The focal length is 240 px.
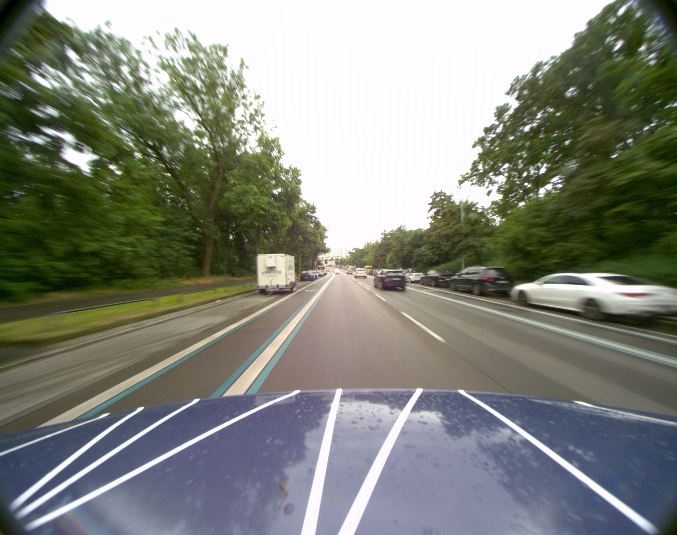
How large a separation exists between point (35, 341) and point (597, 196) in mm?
21175

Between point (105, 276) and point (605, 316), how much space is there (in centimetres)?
2094

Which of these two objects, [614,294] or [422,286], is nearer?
[614,294]

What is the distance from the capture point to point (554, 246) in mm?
12981

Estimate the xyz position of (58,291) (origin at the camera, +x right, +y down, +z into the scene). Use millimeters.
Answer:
(-13307, 1023, 11228)

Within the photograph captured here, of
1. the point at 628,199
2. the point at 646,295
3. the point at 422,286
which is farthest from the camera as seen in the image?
the point at 422,286

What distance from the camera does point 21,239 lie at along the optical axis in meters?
10.3

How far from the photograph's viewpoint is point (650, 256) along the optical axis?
1063 centimetres

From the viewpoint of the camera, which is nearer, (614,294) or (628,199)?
(614,294)

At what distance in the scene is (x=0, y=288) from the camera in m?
8.47

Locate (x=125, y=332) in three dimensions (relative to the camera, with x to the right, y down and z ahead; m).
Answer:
(-5.85, 1.70, 6.49)

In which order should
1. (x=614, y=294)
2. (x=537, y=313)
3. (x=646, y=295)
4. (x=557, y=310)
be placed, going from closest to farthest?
(x=646, y=295) → (x=614, y=294) → (x=557, y=310) → (x=537, y=313)

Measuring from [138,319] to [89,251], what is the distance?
6847 millimetres

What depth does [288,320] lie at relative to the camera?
773 cm

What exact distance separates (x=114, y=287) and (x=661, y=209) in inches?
1087

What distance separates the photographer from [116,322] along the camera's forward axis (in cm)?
675

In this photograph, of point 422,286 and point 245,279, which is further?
point 245,279

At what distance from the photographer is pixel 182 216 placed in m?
20.7

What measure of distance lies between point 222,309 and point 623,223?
20.8m

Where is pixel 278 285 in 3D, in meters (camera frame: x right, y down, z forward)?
(-3.75, 0.96, 14.48)

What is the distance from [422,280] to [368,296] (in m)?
10.8

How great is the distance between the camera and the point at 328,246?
65.0 meters

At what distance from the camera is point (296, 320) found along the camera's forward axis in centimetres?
778
